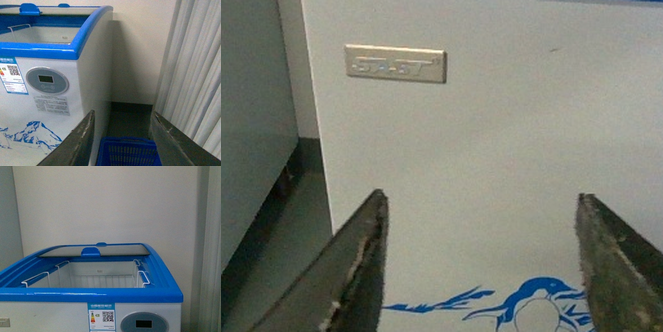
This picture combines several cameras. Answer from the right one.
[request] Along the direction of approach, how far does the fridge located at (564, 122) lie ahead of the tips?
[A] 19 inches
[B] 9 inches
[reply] B
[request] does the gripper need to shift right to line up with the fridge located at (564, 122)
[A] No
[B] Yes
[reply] B
